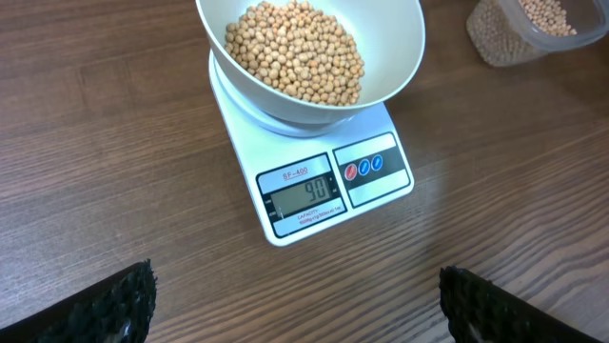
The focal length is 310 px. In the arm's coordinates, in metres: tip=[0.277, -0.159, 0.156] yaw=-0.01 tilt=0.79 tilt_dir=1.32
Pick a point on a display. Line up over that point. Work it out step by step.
Display: pixel (292, 199)
Where the gripper would land: (255, 274)
Gap right in the image ~ 0.025 m
Gap up in the image ~ 0.059 m
Image right, in the arm's axes = (cos(yaw), sin(yaw)) = (cos(-0.01), sin(-0.01)) = (1.000, -0.010)
Image up, in the arm's axes = (-sin(yaw), cos(yaw)) = (0.010, 1.000)
Move = gap right * image right + gap up * image up = 0.025 * (1.000, -0.010) + 0.059 * (0.010, 1.000) = (0.026, 0.059) m
Goal = tip + move = (0.277, -0.159) + (0.026, 0.059) = (0.303, -0.100) m
Distance to move = sqrt(0.026**2 + 0.059**2) = 0.064 m
Lined up before the move (within 0.02 m)? 0.064 >= 0.02, so no
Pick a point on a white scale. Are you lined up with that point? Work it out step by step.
White scale: pixel (326, 171)
Where the gripper would land: (255, 274)
Gap right in the image ~ 0.055 m
Gap up in the image ~ 0.085 m
Image right, in the arm's axes = (cos(yaw), sin(yaw)) = (cos(-0.01), sin(-0.01)) = (1.000, -0.010)
Image up, in the arm's axes = (-sin(yaw), cos(yaw)) = (0.010, 1.000)
Move = gap right * image right + gap up * image up = 0.055 * (1.000, -0.010) + 0.085 * (0.010, 1.000) = (0.056, 0.084) m
Goal = tip + move = (0.277, -0.159) + (0.056, 0.084) = (0.333, -0.075) m
Distance to move = sqrt(0.056**2 + 0.084**2) = 0.101 m
Lined up (within 0.02 m)? 0.101 >= 0.02, so no
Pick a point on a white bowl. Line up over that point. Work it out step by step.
White bowl: pixel (383, 23)
Where the gripper would land: (255, 274)
Gap right in the image ~ 0.092 m
Gap up in the image ~ 0.204 m
Image right, in the arm's axes = (cos(yaw), sin(yaw)) = (cos(-0.01), sin(-0.01)) = (1.000, -0.010)
Image up, in the arm's axes = (-sin(yaw), cos(yaw)) = (0.010, 1.000)
Move = gap right * image right + gap up * image up = 0.092 * (1.000, -0.010) + 0.204 * (0.010, 1.000) = (0.094, 0.203) m
Goal = tip + move = (0.277, -0.159) + (0.094, 0.203) = (0.371, 0.044) m
Distance to move = sqrt(0.094**2 + 0.203**2) = 0.224 m
Lined up before the move (within 0.02 m)? 0.224 >= 0.02, so no
